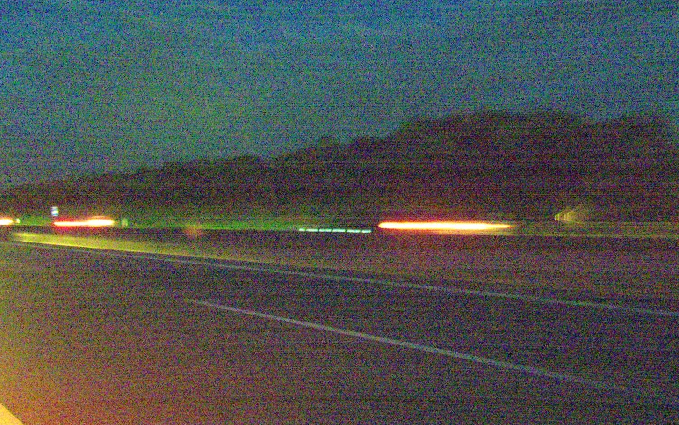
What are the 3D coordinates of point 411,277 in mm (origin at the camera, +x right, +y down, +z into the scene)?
(1619, 1424, 10580)

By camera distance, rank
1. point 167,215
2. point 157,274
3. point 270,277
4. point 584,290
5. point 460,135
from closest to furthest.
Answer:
point 584,290, point 270,277, point 157,274, point 460,135, point 167,215

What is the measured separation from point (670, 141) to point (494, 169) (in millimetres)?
13290

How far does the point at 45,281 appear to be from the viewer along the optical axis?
11109 mm

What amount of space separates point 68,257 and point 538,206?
2686 cm

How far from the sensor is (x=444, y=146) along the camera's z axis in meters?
38.4

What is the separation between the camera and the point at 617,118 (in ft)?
125

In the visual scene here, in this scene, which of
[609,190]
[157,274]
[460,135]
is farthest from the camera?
[460,135]

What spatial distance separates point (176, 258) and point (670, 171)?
28720 mm

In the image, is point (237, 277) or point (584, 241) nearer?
point (584, 241)

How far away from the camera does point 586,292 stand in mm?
8235

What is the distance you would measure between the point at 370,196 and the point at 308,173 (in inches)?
340

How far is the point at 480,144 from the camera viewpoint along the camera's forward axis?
39.6 meters

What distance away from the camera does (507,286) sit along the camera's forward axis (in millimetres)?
9039

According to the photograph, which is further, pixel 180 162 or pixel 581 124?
pixel 180 162

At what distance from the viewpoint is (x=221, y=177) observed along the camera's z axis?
189 feet

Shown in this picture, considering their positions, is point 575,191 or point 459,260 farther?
point 575,191

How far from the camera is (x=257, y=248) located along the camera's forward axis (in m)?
14.5

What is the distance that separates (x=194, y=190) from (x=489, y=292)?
59.7 meters

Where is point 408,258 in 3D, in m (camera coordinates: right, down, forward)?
(1.61, 1.03, 10.96)

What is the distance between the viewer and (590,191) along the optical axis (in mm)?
30276

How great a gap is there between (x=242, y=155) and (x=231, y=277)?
174ft

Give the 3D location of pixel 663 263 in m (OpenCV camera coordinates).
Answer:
(5.33, 0.81, 7.79)
